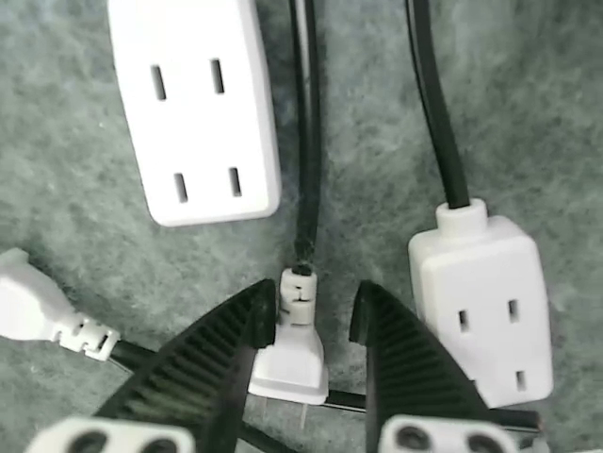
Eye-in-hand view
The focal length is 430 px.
Given the surface at (363, 176) and the surface at (213, 361), the farther one from the lens is the surface at (363, 176).
Given the surface at (396, 413) and the white plug @ (290, 362), the farther one from the lens is the white plug @ (290, 362).
Measured from the camera, the surface at (335, 146) is 11.3cm away.
The surface at (306, 144) lies at roughly 11.0cm from the camera.
The distance from the camera to the surface at (579, 63) comes out to 10.3cm.
The range from the camera to the surface at (385, 96) is 10.8cm.
The distance separating the surface at (363, 176) and the white plug @ (290, 362) is roughly 5.7cm.
